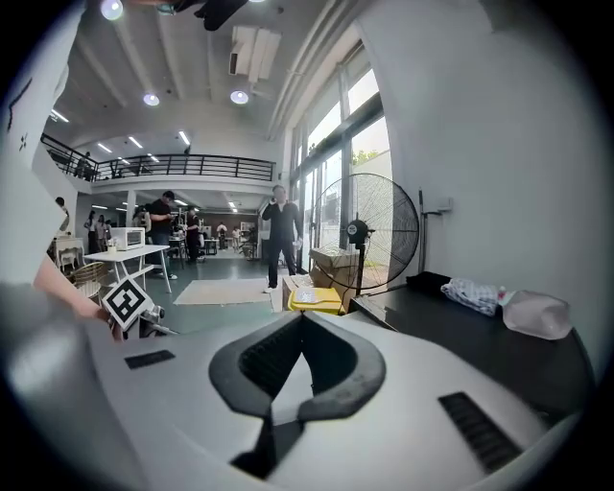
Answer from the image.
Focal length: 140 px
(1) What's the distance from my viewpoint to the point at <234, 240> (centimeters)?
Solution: Around 571.2 centimeters.
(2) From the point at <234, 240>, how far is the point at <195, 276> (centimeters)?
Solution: Around 301.5 centimeters.
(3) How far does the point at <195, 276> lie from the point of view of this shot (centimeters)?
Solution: Around 284.3 centimeters.
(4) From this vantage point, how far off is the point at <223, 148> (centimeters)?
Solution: Around 465.9 centimeters.
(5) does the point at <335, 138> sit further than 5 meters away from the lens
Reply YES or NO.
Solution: NO.
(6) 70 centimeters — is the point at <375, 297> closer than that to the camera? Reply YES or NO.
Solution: YES.
